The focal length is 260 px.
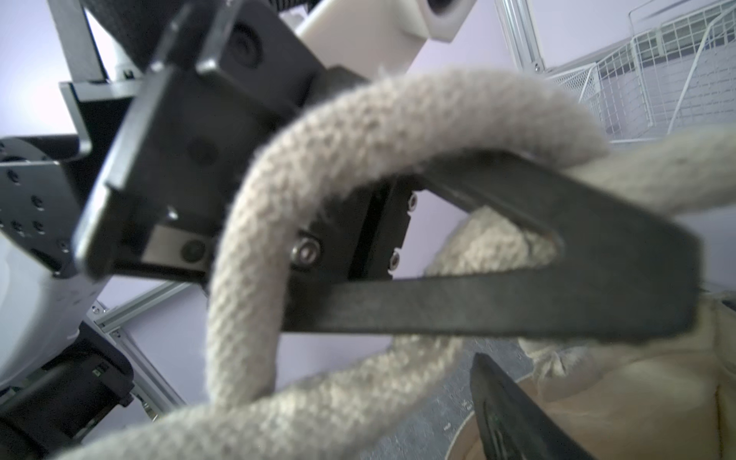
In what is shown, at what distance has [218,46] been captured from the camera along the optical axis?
0.177ft

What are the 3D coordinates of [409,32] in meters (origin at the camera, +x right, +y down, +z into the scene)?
(0.014, -0.067, 0.098)

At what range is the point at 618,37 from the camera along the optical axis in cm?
40.7

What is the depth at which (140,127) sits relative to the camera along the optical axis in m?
0.052

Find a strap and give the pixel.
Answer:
(246, 278)

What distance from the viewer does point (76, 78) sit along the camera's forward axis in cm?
11.5

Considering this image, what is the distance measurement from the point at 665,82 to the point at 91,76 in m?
0.628

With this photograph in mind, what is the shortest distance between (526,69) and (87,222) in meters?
0.708

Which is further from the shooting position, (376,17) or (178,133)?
(376,17)

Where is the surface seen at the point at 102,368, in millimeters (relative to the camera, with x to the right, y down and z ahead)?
(-263, 135, 251)

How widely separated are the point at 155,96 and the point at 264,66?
2.3 cm

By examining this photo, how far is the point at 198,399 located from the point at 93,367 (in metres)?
0.466

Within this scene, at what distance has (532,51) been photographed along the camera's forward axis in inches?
21.35

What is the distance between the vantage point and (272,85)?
62 mm

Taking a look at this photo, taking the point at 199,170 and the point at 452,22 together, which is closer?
the point at 199,170

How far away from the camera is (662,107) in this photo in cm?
39.4

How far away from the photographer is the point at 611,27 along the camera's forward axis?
1.339 ft

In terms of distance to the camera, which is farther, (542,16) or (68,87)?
(542,16)
